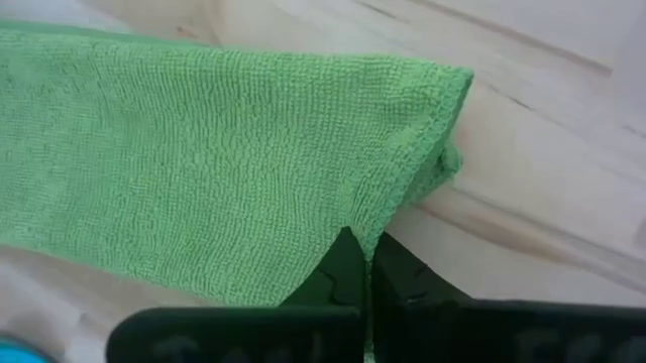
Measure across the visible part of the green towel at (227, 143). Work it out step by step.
True span ≈ 9.7 cm
Endpoints: (214, 298), (236, 51)
Apparent span = sqrt((236 - 214)^2 + (298 - 51)^2) = 248 px
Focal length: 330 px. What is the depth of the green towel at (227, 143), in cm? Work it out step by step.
Distance from the camera = focal length * true span / apparent span = 330 * 9.7 / 248 = 12.9 cm
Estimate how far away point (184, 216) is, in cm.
13.5
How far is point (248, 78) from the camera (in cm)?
11.9
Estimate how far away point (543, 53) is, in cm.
11.5
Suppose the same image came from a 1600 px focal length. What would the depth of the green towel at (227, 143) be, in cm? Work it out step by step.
Distance from the camera = focal length * true span / apparent span = 1600 * 9.7 / 248 = 62.6 cm
